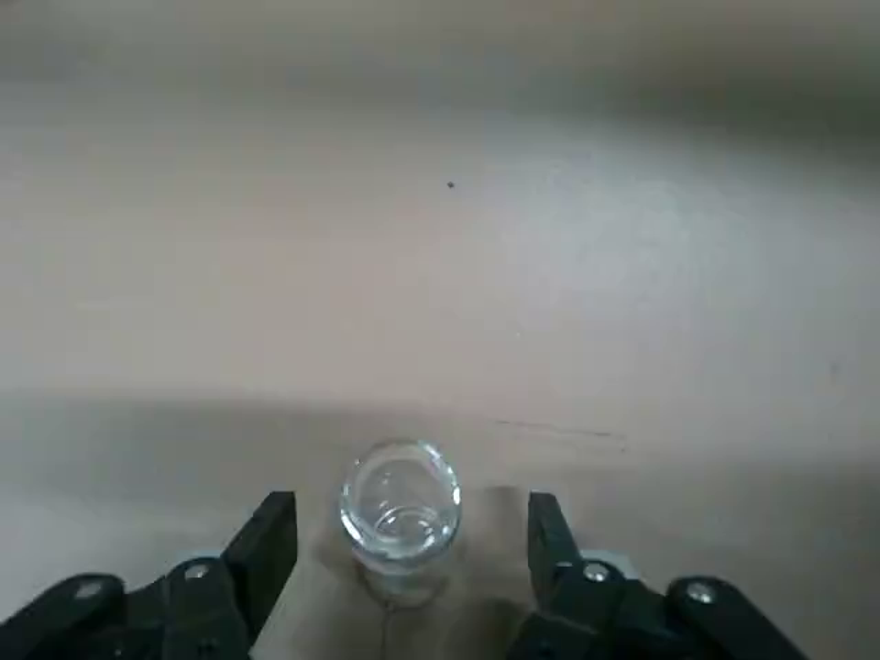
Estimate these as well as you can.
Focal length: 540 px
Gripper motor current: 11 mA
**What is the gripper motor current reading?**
The gripper motor current is 11 mA.

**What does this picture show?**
It shows a robot gripper with its two black fingers on either side of a small clear glass container on a pale surface.

**Check whether the vial at [402, 510] sits less than 3.1 centimetres away from the jaw tips. (yes/no)**
no

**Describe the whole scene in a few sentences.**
A small clear glass container stands on a pale, plain surface between two black gripper fingers. The surface has a few dark specks and a thin scratch-like mark, with soft shadows across it. Nothing else is sitting on the surface in view.

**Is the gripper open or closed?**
Open

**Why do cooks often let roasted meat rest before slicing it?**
Resting helps the meat keep more of its juices when it is cut.

